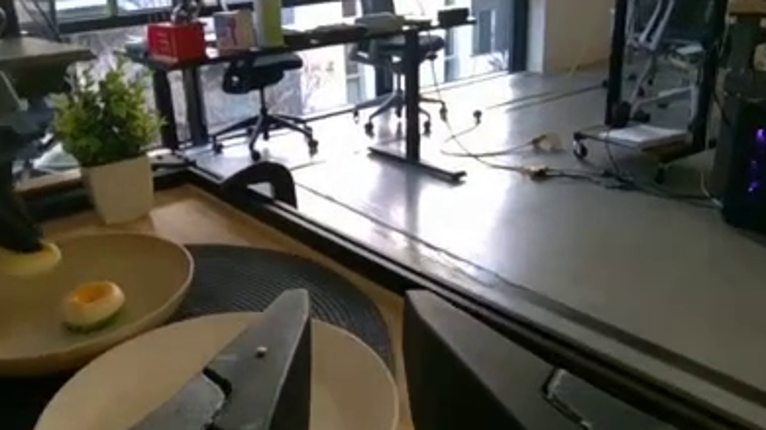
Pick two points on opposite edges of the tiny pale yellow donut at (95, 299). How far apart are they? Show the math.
Physical size ≈ 4.2 cm
Edges: (63, 306), (120, 306)
Apparent size = 120 - 63 = 57 px
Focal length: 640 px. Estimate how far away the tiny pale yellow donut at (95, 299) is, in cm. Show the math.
Depth = focal length * physical size / apparent size = 640 * 4.2 / 57 = 47.2 cm
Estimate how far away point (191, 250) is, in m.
0.605
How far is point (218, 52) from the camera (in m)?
2.554
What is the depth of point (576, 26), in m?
5.136
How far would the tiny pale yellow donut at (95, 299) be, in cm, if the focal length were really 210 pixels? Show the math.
Depth = focal length * physical size / apparent size = 210 * 4.2 / 57 = 15.5 cm
